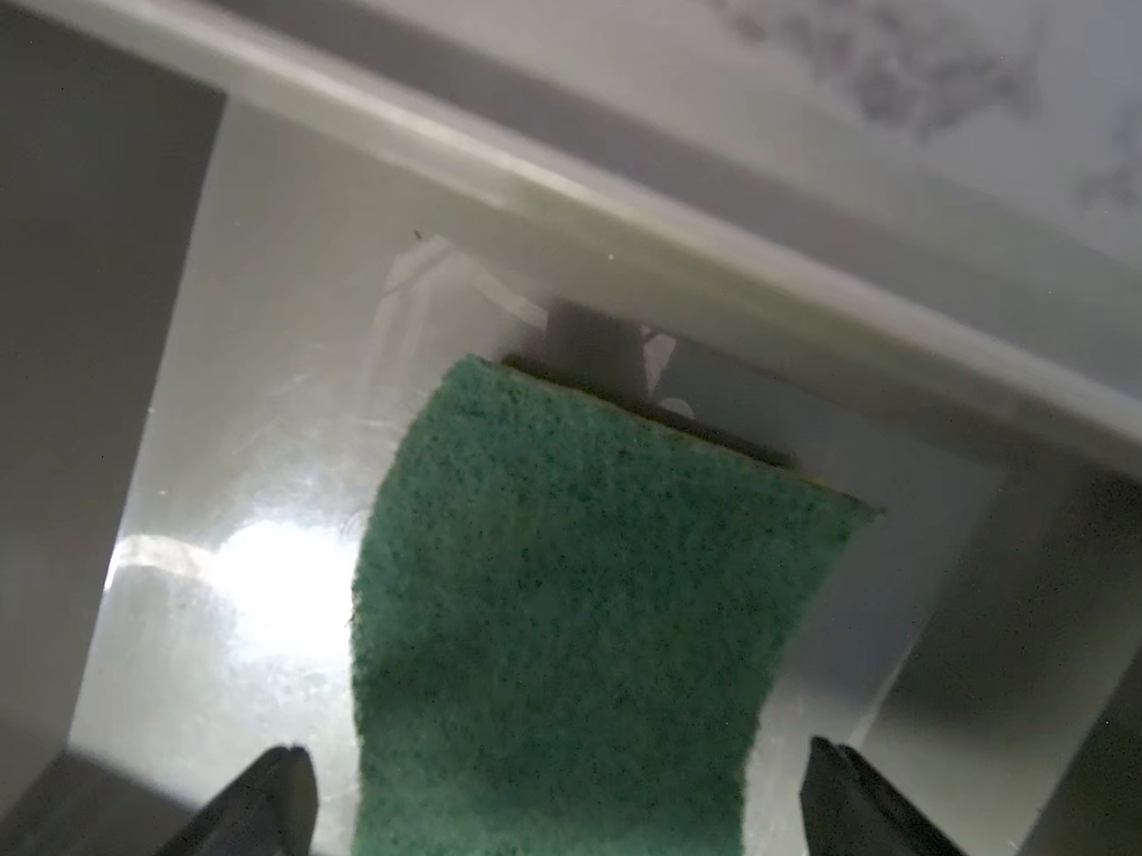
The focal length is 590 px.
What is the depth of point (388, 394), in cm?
11.0
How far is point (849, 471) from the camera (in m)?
0.106
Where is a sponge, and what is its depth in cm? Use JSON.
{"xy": [592, 567], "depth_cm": 8.9}
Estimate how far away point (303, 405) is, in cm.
11.2
